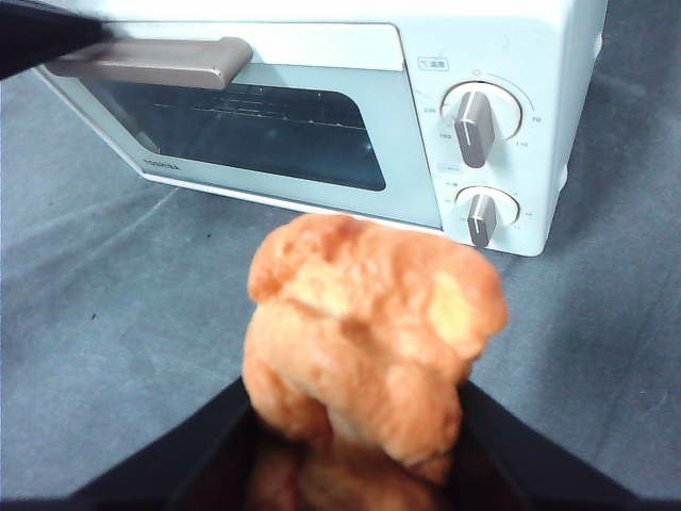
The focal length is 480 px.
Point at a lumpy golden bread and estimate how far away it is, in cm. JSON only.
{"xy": [372, 331], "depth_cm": 9.3}
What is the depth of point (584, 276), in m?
0.327
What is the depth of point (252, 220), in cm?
43.7
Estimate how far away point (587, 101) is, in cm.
39.8
